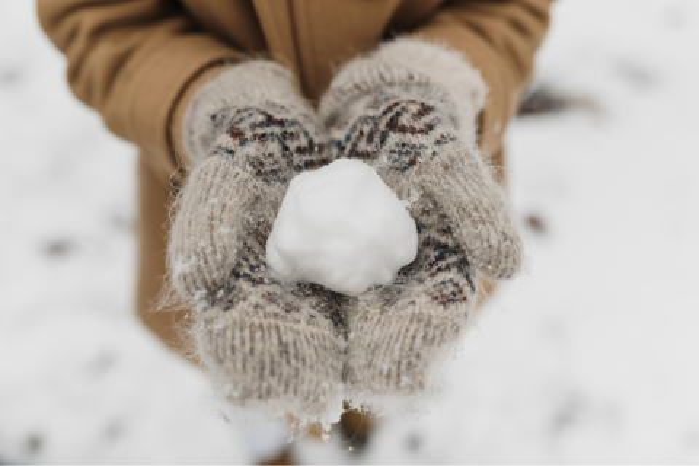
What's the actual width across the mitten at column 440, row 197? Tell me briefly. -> Best guess: 0.102 metres.
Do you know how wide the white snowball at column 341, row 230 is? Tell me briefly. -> The white snowball at column 341, row 230: about 0.085 metres.
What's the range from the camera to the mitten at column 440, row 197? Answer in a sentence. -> It's 0.357 metres away.
